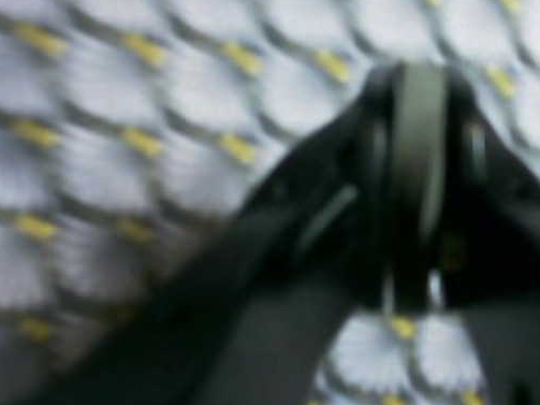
Pixel <396, 17> sits 7.2 inches from the camera.
Pixel <49, 258> sits 7.7 inches from the camera.
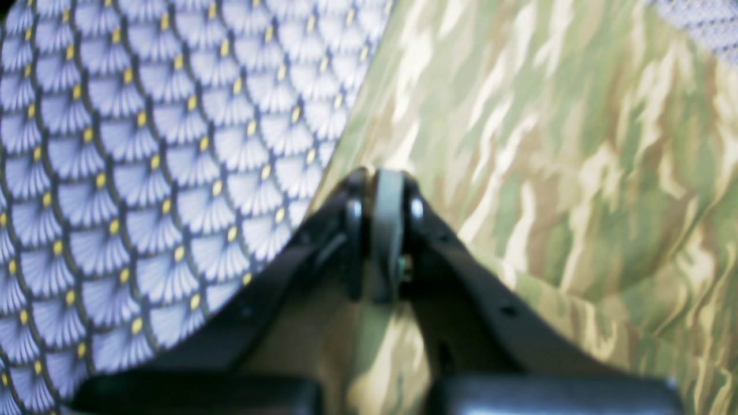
Pixel <152, 319> sits 6.6 inches from the camera.
Pixel <613, 264> sits 8.1 inches from the camera.
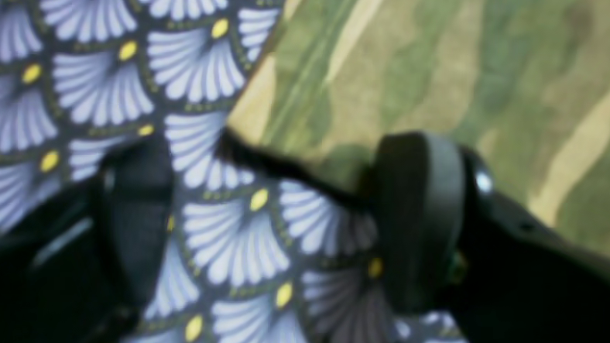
Pixel <333, 49> sits 5.1 inches from the camera.
Pixel <80, 221> sits 2.9 inches from the camera.
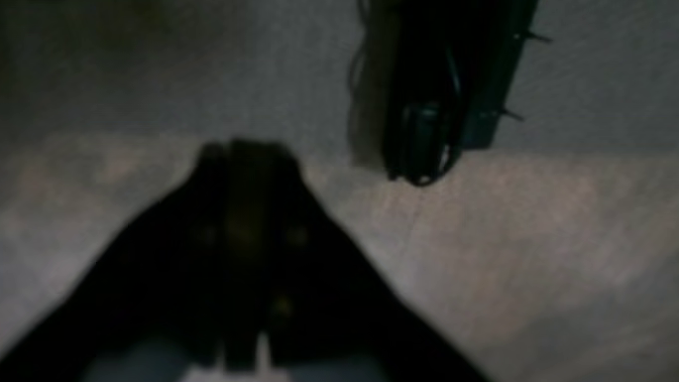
Pixel <91, 98> sits 24.5 inches from the camera.
Pixel <41, 253> sits 30.2 inches from the camera.
